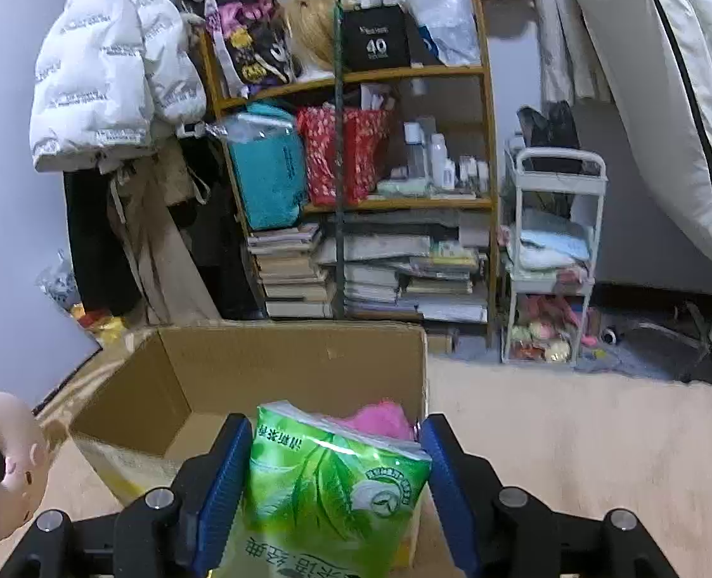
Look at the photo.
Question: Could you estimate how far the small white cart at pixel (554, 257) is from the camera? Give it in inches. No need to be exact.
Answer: 30

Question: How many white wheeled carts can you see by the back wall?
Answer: One cart

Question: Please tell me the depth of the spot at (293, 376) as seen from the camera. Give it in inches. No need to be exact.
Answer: 13

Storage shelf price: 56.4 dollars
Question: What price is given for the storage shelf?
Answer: 56.4 dollars

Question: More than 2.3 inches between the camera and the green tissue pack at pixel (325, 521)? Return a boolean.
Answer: true

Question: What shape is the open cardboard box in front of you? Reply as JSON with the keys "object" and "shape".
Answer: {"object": "cardboard box", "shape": "rectangular"}

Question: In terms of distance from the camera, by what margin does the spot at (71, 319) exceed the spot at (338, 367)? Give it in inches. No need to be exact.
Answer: 29

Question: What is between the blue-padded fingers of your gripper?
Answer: A green plastic pack

